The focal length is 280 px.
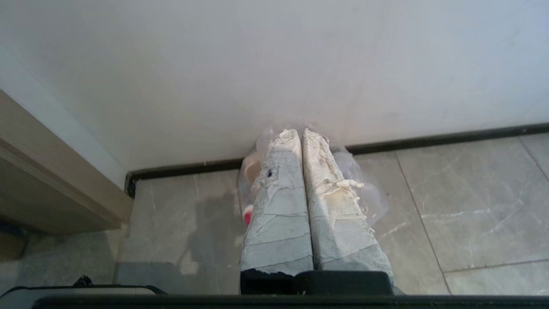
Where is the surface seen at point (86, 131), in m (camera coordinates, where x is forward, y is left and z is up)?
(0.654, 0.443, 0.059)

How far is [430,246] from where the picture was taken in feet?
2.323

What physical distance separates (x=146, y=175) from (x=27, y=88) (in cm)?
37.9

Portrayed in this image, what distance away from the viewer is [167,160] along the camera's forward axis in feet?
2.613

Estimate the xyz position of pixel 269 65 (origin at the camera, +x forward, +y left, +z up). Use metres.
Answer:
(0.557, 0.010, 0.180)

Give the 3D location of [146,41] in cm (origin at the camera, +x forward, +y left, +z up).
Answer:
(48.3, 22.2, 19.9)

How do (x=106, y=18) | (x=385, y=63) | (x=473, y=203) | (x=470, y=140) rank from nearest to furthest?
(x=106, y=18) → (x=385, y=63) → (x=473, y=203) → (x=470, y=140)

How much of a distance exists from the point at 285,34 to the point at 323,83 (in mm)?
154

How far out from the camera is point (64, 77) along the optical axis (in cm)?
52.6

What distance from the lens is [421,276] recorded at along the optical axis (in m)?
0.671

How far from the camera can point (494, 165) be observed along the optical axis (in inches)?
32.55

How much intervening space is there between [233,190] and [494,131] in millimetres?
825

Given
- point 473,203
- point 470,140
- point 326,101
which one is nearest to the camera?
point 326,101

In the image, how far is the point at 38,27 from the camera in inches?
17.48

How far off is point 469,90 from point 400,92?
0.603ft

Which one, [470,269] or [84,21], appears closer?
[84,21]

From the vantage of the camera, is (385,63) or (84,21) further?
(385,63)

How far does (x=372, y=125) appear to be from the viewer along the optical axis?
2.510ft

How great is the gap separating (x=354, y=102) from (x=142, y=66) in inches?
18.42

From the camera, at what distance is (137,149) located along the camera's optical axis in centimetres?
73.6

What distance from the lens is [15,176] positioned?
495mm

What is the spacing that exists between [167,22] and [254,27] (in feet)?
0.474
